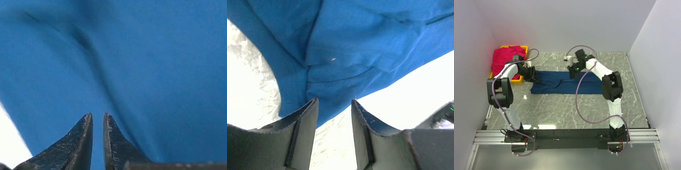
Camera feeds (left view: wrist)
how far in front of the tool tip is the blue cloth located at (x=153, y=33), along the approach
around 69 mm
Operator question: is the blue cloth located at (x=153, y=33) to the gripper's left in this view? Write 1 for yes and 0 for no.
0
